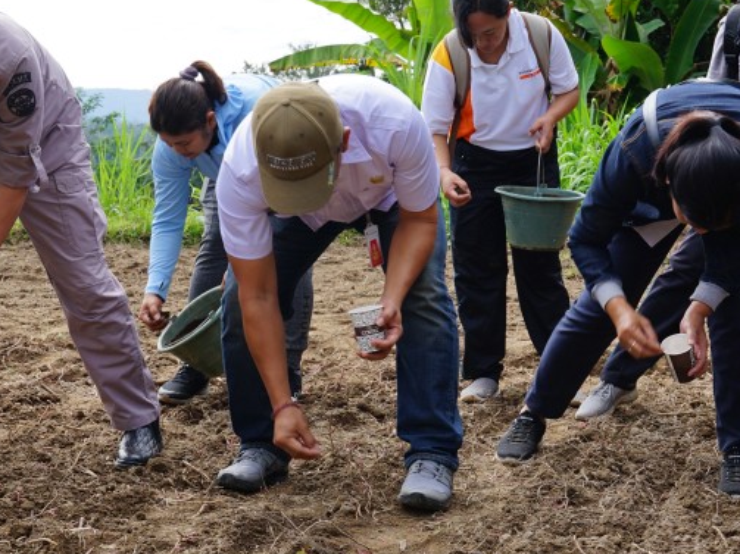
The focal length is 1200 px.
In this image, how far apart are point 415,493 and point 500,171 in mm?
1474

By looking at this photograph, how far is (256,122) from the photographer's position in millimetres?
2717

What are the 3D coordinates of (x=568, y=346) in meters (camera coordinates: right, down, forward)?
(0.58, 0.20, 3.56)

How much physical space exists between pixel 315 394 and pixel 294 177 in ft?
6.44

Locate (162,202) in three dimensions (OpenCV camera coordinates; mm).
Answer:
(-763, -276, 4382)

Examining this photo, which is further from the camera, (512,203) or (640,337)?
(512,203)

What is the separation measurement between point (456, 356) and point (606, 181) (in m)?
0.64

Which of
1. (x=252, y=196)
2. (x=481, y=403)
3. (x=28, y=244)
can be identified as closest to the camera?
(x=252, y=196)

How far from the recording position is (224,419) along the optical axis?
4.24 m

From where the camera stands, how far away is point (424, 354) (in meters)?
3.34

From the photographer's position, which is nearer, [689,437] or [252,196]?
[252,196]

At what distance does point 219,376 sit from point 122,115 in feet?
17.9

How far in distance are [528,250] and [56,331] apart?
248 cm

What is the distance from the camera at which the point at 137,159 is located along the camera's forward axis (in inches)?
384

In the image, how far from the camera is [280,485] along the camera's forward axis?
355 centimetres

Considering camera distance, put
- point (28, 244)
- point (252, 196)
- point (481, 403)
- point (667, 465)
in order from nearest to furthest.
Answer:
point (252, 196)
point (667, 465)
point (481, 403)
point (28, 244)

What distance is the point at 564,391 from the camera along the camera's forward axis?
3.68 meters

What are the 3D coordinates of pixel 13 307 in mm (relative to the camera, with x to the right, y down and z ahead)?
(-1860, 161, 6179)

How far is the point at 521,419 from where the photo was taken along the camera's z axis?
3826mm

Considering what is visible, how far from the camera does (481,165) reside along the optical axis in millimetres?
4350

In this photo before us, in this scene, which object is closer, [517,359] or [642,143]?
[642,143]

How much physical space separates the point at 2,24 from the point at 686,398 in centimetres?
274

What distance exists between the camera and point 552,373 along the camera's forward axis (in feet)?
11.9
